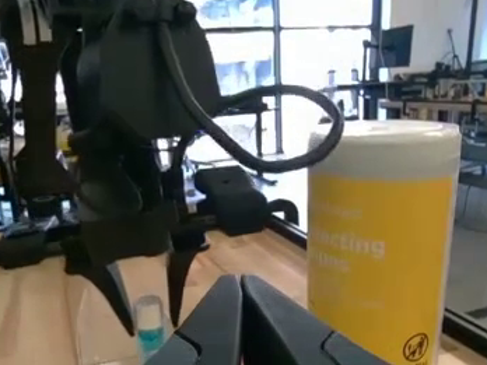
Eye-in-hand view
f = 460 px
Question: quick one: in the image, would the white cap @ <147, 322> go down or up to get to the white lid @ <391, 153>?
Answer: up

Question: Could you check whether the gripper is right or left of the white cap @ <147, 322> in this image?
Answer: right

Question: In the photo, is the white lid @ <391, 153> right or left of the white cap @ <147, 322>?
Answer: right

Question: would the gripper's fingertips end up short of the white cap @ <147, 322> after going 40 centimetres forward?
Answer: Nope

